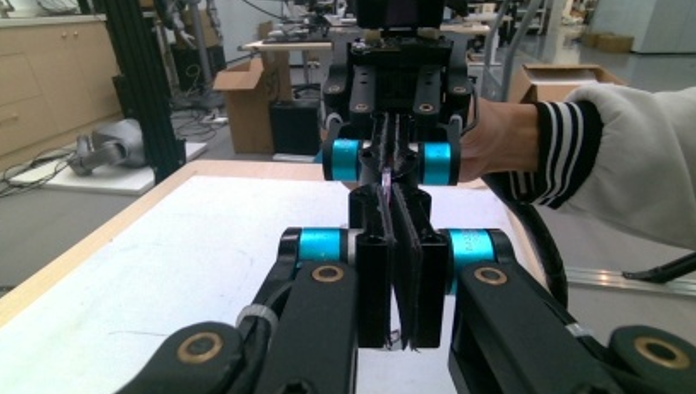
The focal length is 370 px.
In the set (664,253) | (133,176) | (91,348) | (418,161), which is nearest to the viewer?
(418,161)

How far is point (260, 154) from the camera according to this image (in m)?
2.378

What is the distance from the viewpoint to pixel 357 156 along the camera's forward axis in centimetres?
16.2

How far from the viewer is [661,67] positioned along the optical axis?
3600 millimetres

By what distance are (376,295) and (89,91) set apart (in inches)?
133.39

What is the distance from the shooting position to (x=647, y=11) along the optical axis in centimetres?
381.4

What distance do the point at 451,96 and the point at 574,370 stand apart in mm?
142

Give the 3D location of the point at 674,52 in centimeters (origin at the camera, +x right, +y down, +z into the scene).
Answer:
(346.4, -153.8, 387.9)

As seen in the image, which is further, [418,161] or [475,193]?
[475,193]

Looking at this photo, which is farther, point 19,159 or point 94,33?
point 94,33

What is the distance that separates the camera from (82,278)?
1.332 feet

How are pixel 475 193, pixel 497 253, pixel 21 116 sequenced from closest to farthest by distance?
pixel 497 253 < pixel 475 193 < pixel 21 116

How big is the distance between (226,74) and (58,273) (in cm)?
194.7

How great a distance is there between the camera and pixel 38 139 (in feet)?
7.999

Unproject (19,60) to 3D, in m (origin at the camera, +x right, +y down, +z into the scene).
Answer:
(-2.025, -0.842, 2.279)

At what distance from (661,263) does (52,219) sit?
2.667m

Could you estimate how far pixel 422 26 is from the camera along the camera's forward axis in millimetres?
191

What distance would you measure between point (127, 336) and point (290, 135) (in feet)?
6.499

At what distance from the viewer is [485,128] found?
0.779 feet

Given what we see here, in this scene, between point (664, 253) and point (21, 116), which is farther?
point (21, 116)

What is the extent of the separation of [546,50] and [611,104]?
4606 millimetres

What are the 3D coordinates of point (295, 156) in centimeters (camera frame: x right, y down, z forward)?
(-31.7, -25.0, 226.7)

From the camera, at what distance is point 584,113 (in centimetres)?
25.2
